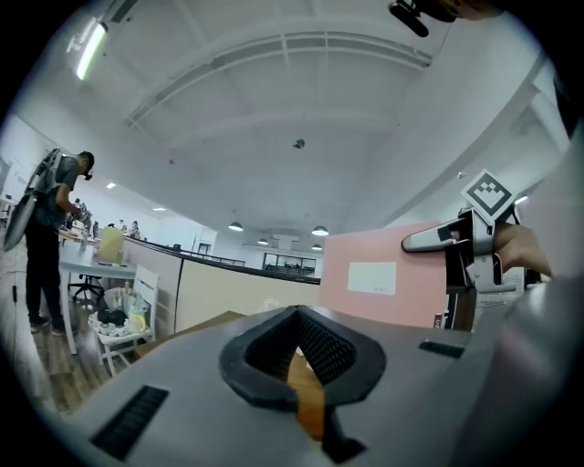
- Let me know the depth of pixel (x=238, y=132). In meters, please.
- Roughly 2.414 m
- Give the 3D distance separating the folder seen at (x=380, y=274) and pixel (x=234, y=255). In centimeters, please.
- Roughly 738.2 cm
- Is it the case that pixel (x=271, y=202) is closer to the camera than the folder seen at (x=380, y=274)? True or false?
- False
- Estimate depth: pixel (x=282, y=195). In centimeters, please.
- Roughly 468.6 cm
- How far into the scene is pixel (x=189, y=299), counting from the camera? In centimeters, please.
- Roughly 79.8 cm
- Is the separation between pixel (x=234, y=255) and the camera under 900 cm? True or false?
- True
